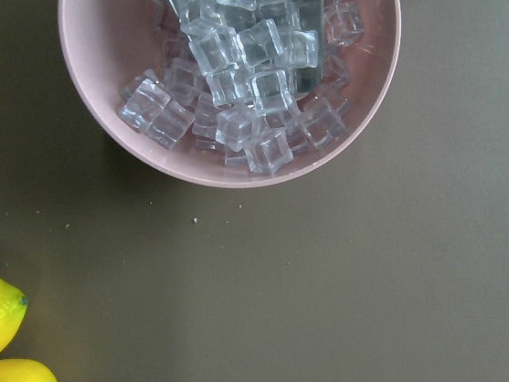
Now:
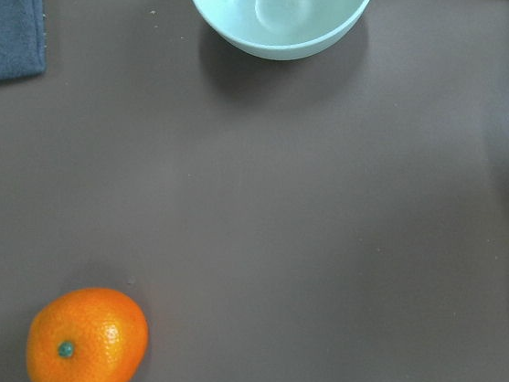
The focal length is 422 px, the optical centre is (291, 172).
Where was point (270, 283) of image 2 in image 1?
out of view
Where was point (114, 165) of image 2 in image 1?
out of view
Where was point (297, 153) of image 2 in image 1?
out of view
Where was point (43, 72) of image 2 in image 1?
out of view
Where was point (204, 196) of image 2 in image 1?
out of view
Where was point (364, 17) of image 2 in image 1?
out of view
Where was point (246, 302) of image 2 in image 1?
out of view
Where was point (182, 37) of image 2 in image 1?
out of view
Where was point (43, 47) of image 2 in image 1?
out of view
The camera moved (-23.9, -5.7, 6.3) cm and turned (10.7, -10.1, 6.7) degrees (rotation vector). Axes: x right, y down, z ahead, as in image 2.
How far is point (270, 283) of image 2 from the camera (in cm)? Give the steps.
Match in image 1: out of view, so can't triangulate
Estimated depth ≈ 30.9 cm
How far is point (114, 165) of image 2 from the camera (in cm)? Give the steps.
Match in image 1: out of view, so can't triangulate
Estimated depth ≈ 33.5 cm
